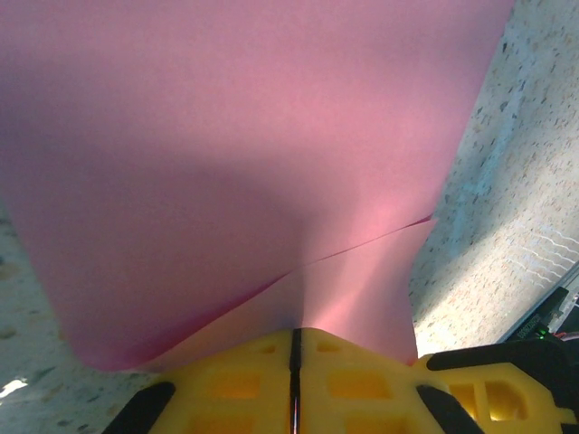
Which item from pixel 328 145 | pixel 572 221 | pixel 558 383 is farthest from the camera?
pixel 572 221

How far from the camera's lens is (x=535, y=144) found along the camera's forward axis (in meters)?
0.140

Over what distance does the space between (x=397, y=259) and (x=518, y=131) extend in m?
0.066

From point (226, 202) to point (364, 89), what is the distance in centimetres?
3.4

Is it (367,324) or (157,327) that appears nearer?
(157,327)

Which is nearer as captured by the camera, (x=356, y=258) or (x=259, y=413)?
(x=259, y=413)

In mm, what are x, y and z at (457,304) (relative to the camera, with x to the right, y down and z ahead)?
(85, 44, 177)

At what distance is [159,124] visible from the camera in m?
0.047

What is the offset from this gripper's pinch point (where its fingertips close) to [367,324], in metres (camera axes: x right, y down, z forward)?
(0.025, 0.002, 0.024)

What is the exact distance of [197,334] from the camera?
0.070 metres

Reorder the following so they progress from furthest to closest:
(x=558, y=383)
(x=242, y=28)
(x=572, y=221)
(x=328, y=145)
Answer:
(x=572, y=221) → (x=558, y=383) → (x=328, y=145) → (x=242, y=28)

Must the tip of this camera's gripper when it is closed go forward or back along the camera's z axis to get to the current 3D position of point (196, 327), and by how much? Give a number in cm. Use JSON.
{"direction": "back", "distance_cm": 2.4}

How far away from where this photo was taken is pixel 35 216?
0.043 meters

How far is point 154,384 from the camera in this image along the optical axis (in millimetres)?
62

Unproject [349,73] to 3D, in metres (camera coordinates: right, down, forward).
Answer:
(0.011, -0.026, 0.064)

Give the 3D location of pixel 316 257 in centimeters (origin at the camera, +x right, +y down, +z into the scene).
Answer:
(0.6, 1.0, 8.3)

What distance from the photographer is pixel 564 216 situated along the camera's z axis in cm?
24.3

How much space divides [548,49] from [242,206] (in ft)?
0.370

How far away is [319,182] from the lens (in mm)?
72

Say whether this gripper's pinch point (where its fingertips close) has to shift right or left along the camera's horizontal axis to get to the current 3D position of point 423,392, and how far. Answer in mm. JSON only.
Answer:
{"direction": "right", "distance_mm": 22}

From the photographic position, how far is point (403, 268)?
11.6cm

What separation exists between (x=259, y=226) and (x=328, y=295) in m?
0.036

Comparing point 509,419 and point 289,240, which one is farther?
point 509,419

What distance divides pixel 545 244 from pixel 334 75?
26.2 centimetres

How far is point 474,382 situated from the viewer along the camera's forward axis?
0.106 m

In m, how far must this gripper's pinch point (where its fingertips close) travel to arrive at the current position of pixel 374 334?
0.042

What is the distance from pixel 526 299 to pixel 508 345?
251 millimetres
